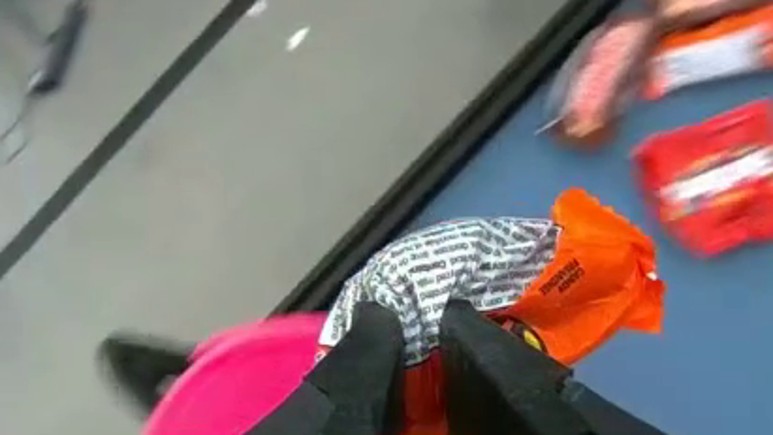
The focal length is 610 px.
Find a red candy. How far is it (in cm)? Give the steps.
Location: (725, 179)
Edges: (710, 119), (751, 240)
Apparent size = sqrt((751 - 710)^2 + (240 - 119)^2) = 128 px
Actual size: about 7.0 cm
Distance from the camera = focal length * actual size / apparent size = 610 * 7.0 / 128 = 33.4 cm
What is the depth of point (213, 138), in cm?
150.3
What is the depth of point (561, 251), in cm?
11.2
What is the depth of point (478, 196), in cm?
36.9
